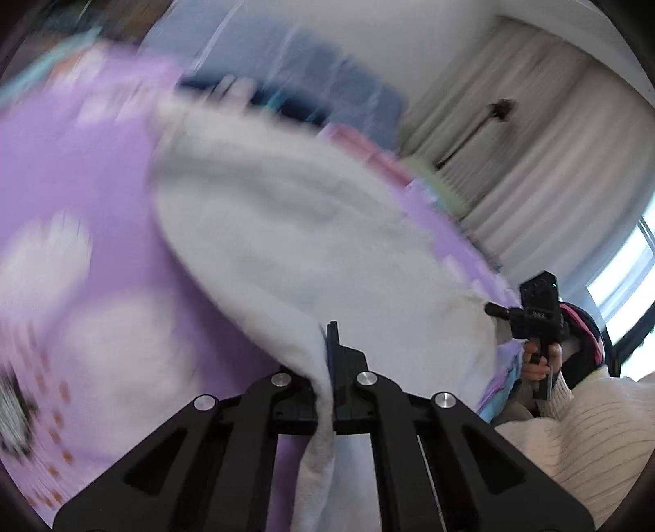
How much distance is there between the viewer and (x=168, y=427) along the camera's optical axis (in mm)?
49

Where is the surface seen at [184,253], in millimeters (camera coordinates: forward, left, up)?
(138, 87, 8)

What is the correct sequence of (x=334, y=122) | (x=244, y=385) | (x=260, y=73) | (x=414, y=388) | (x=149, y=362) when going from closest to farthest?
(x=149, y=362), (x=244, y=385), (x=414, y=388), (x=260, y=73), (x=334, y=122)

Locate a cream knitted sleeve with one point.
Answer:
[573,430]

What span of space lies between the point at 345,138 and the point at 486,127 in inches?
47.94

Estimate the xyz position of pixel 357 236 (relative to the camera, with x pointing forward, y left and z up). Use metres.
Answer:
(0.287, -0.037, 0.034)

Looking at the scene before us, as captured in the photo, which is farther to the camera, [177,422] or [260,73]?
[260,73]

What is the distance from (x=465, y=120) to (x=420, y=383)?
1805mm

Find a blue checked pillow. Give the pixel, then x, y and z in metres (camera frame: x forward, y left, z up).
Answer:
[311,61], at (0.915, 0.064, 0.981)

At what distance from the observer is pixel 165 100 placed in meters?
0.289

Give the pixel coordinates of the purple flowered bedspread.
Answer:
(82,184)

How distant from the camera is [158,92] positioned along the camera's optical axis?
1.064ft

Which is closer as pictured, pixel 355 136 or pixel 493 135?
pixel 355 136

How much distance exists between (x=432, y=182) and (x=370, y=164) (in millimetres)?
925

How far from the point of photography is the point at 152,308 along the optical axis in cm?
11.3

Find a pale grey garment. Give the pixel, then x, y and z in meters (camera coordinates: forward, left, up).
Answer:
(295, 229), at (0.227, 0.027, 0.033)

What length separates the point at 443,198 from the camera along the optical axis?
4.108 feet

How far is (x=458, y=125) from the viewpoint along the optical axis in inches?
53.16

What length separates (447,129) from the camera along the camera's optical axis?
4.609ft

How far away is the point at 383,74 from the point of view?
1.274 m

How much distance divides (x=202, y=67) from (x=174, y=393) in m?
1.022
